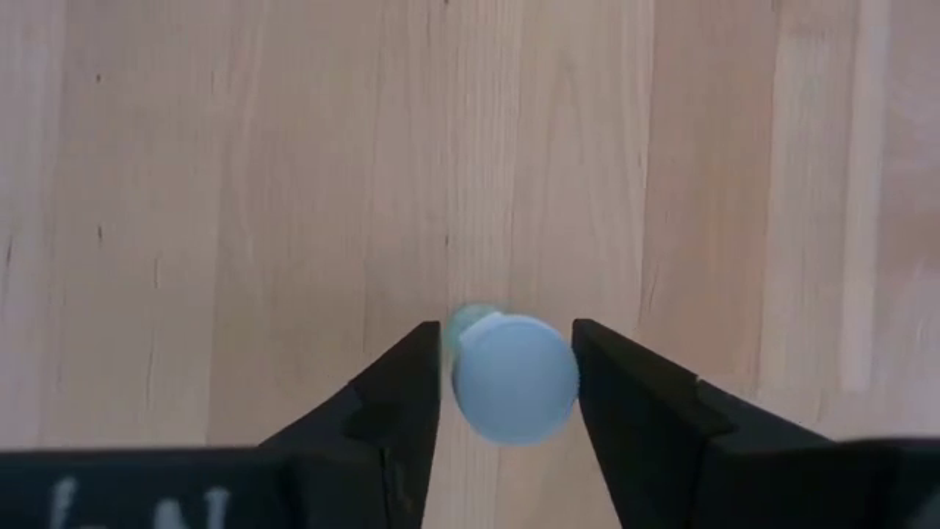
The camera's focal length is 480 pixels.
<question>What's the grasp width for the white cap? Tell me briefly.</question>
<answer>Close to 2.5 centimetres.</answer>
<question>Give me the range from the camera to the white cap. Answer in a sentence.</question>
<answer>Its depth is about 9.6 centimetres.</answer>
